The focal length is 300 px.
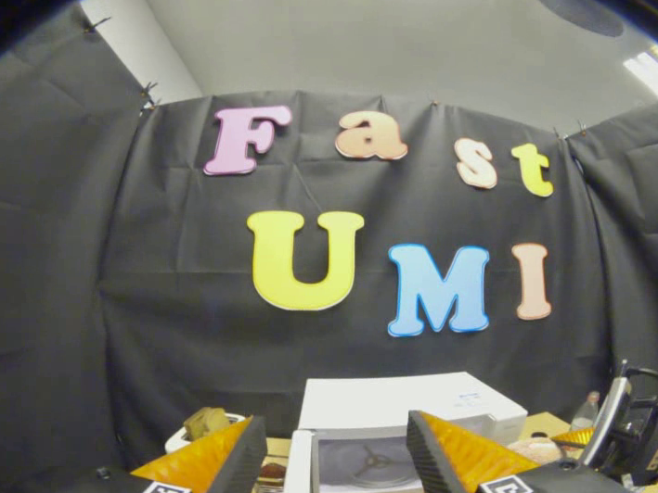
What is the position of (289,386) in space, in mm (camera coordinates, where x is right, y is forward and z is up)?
(-116, 744, -447)

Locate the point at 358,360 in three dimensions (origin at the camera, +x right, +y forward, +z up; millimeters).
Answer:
(87, 799, -377)

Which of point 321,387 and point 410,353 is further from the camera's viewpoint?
point 410,353

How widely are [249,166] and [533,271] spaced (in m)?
1.095

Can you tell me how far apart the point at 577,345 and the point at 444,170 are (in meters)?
0.945

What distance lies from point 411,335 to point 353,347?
7.45 inches

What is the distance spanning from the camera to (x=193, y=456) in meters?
0.078

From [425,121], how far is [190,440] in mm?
1365

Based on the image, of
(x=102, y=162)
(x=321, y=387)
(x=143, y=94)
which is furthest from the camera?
(x=143, y=94)

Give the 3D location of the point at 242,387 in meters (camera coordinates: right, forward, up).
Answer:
(-0.250, 0.723, -0.447)

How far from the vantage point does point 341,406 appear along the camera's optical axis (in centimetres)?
48.1

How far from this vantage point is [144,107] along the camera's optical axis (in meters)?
0.949

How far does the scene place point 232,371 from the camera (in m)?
0.734

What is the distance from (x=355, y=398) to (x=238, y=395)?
0.393 metres

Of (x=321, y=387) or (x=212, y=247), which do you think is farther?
(x=212, y=247)

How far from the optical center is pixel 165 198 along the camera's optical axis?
849 millimetres

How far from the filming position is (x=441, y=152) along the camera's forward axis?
1013mm

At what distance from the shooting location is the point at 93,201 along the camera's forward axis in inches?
26.81

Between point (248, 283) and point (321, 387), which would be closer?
point (321, 387)

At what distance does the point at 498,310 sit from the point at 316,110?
106.7 cm

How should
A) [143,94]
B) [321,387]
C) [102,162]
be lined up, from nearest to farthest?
1. [321,387]
2. [102,162]
3. [143,94]

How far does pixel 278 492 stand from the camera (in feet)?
1.240

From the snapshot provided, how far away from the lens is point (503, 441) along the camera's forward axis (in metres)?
0.363
